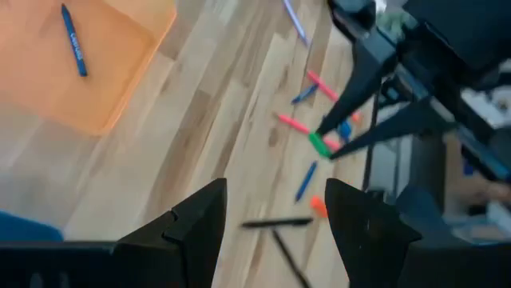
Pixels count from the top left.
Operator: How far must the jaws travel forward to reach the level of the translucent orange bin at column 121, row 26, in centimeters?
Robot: Roughly 28.0 centimeters ahead of the tips.
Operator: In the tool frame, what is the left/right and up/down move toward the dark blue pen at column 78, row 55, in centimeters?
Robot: To center the dark blue pen at column 78, row 55 on the tool axis, the gripper moves 22.3 centimeters to the left and 5.3 centimeters up.
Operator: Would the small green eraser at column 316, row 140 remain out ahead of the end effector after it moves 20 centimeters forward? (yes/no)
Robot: no
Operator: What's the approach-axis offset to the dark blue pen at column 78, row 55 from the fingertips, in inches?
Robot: About 8.8 inches.
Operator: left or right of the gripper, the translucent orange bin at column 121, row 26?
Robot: left
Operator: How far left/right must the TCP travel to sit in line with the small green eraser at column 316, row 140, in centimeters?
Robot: Best guess: 3.7 centimeters to the right.
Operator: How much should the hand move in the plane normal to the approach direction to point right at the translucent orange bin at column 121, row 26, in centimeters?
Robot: Go 19.3 centimeters to the left and 8.9 centimeters up.
